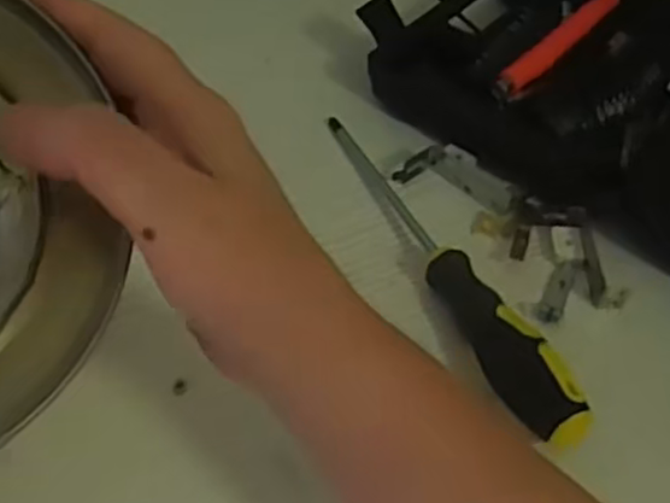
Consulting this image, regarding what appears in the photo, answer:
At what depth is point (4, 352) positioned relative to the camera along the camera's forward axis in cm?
22.2

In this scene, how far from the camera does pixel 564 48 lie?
19.18 inches

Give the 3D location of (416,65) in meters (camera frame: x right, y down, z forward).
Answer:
(0.047, -0.107, 0.480)

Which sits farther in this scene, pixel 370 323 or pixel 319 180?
pixel 319 180

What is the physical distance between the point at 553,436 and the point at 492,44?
0.253 metres

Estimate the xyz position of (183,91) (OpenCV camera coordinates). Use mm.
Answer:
(-42, -45, 235)

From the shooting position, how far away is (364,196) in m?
0.448

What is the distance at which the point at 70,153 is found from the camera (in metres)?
0.202

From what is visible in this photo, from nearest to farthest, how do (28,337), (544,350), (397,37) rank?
(28,337), (544,350), (397,37)

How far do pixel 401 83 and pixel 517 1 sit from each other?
0.133m

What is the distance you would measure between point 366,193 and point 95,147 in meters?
0.256

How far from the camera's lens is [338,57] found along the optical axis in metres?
0.522

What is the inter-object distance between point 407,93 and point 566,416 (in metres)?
0.214

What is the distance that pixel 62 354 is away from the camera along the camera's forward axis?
0.749ft

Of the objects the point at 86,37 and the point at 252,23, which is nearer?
the point at 86,37

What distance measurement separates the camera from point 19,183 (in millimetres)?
229

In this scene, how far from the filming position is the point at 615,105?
1.579 ft

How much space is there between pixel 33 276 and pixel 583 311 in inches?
10.65

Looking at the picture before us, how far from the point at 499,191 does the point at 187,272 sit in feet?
0.888

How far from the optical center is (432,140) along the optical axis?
0.469m

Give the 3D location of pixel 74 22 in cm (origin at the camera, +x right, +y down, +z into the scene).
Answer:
(-7.5, -6.6, 24.3)

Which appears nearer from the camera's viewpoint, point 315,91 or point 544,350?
point 544,350

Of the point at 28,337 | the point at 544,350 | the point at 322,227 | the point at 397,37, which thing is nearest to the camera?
the point at 28,337
